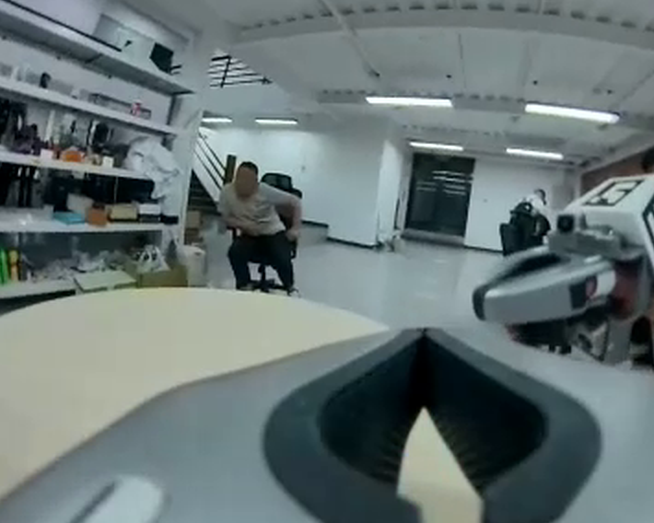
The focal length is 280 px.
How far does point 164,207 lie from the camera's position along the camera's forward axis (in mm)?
2521

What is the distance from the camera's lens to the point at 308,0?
2.02 meters

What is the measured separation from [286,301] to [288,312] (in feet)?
0.24

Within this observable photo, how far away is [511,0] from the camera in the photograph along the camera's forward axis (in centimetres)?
124.2

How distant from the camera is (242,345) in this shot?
0.67m

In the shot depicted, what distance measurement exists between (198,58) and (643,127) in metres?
6.11

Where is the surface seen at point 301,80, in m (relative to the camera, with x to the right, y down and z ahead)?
(-0.579, -2.893, 4.030)

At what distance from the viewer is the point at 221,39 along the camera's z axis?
2.70 meters

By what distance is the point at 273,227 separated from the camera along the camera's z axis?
2525 mm

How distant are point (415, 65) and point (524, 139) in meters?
2.57

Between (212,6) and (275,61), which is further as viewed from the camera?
(275,61)

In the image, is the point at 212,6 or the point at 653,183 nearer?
the point at 653,183

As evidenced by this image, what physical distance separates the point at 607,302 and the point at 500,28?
2586mm

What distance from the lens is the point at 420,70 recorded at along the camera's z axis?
2.91 meters

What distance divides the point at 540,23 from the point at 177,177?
138.87 inches

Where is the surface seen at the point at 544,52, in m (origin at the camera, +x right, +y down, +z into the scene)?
(2.123, -2.092, 1.701)

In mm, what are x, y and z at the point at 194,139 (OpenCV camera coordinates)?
(-1335, -1095, 2544)

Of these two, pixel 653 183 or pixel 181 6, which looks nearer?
pixel 653 183

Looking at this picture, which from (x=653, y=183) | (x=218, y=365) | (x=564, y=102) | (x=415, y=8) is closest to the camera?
(x=653, y=183)

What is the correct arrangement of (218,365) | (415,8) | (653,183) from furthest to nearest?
(415,8) > (218,365) > (653,183)

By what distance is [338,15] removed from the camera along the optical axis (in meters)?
1.96

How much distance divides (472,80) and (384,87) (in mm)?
1484

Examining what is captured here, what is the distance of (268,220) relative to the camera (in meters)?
2.49
